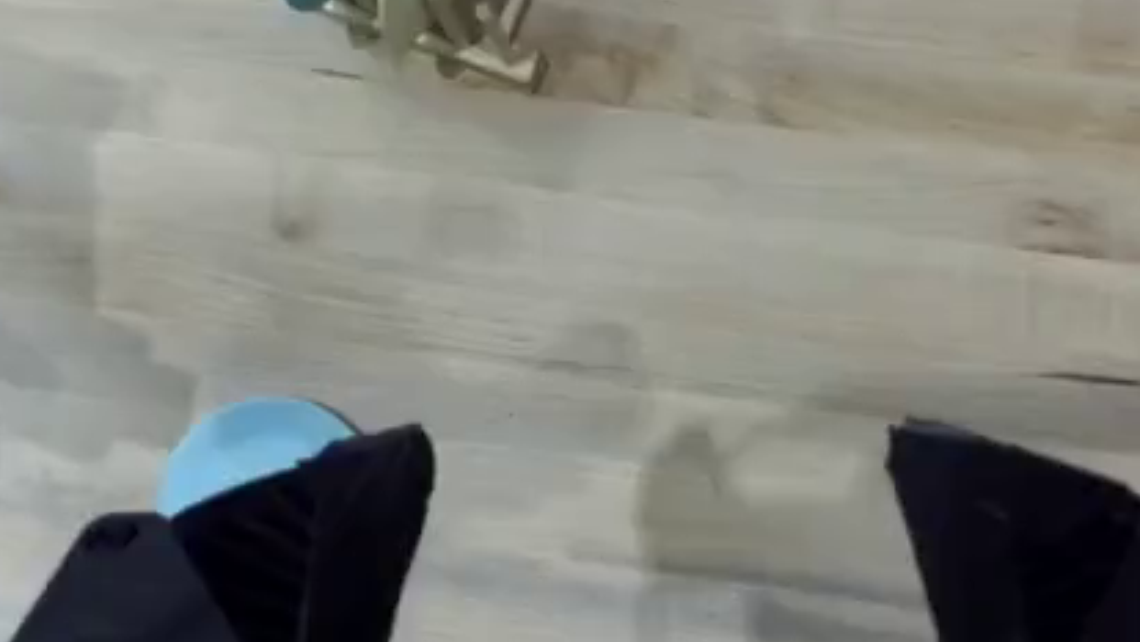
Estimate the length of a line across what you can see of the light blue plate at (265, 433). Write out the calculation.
True span ≈ 9.0 cm
Edge pixels: (164, 475), (327, 409)
Apparent span = √((327 − 164)² + (475 − 409)²) = 176 px
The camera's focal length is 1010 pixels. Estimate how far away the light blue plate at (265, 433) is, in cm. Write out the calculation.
Distance from the camera = focal length × true span / apparent span = 1010 × 9.0 / 176 = 51.6 cm
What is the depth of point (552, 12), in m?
0.514
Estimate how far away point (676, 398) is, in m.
0.498
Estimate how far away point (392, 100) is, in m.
0.517
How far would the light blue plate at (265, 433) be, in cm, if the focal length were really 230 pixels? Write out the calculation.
Distance from the camera = focal length × true span / apparent span = 230 × 9.0 / 176 = 11.8 cm
